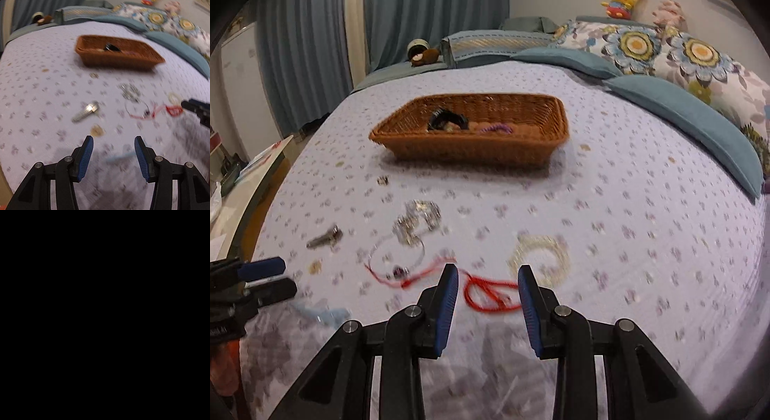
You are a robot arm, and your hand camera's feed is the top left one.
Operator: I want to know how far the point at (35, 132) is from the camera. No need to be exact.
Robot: 141 mm
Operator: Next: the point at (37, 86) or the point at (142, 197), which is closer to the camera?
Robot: The point at (142, 197)
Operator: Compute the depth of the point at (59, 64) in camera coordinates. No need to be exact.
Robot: 276 mm
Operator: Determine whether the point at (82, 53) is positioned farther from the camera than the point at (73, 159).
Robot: Yes
